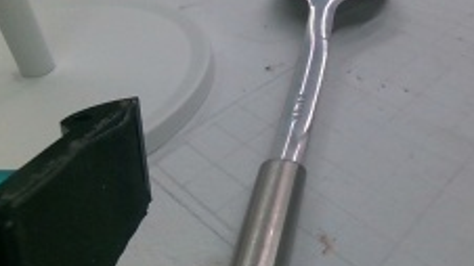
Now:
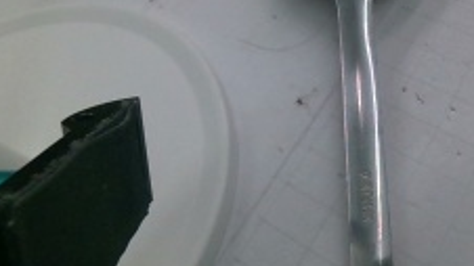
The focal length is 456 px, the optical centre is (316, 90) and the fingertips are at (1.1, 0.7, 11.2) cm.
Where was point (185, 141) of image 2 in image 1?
[173, 70]
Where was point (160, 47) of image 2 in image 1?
[176, 25]
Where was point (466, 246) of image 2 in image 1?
[370, 157]
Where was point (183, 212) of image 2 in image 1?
[156, 102]
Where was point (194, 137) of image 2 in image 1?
[181, 68]
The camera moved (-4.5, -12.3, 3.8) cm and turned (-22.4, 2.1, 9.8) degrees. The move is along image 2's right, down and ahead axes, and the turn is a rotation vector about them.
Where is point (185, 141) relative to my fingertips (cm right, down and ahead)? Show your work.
Match in image 1: (173, 70)
Lens distortion: small
With the camera's turn undone = (173, 70) rotated by (22.4, -2.1, -9.8) degrees = (123, -92)
Shift in y = -92 − 141 = -233 px
Pixels from centre = -92 − 90 = -182 px
Depth = (focal length × move down − pixels from centre × move ahead) ÷ shift = (456 × (-12.3) − (-182) × 3.8) ÷ (-233) = (-5608.8 − (-691.6)) ÷ (-233) = -4917.2 ÷ (-233) = 21.1 cm
Right of the camera = (x − centre x) × depth ÷ focal length = (185 − 316) × 21.1 ÷ 456 = -6.1 cm
Down from the camera = (y − centre y) × depth ÷ focal length = (141 − 90) × 21.1 ÷ 456 = 2.4 cm
Offset = (right, down, depth) − fingertips = (-6.1, 2.4, 21.1) − (1.1, 0.7, 11.2) = (-7.2, 1.7, 9.9) cm
If I closed now, would that point be between the fingertips? no
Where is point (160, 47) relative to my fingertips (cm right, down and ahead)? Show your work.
Match in image 1: (176, 25)
Lens distortion: small
With the camera's turn undone = (176, 25) rotated by (22.4, -2.1, -9.8) degrees = (109, -148)
Shift in y = -148 − 47 = -195 px
Pixels from centre = -148 − 90 = -238 px
Depth = (focal length × move down − pixels from centre × move ahead) ÷ shift = (456 × (-12.3) − (-238) × 3.8) ÷ (-195) = (-5608.8 − (-904.4)) ÷ (-195) = -4704.4 ÷ (-195) = 24.1 cm
Right of the camera = (x − centre x) × depth ÷ focal length = (160 − 316) × 24.1 ÷ 456 = -8.2 cm
Down from the camera = (y − centre y) × depth ÷ focal length = (47 − 90) × 24.1 ÷ 456 = -2.3 cm
Offset = (right, down, depth) − fingertips = (-8.2, -2.3, 24.1) − (1.1, 0.7, 11.2) = (-9.3, -3.0, 12.9) cm
If I closed now, would that point be between the fingertips? no
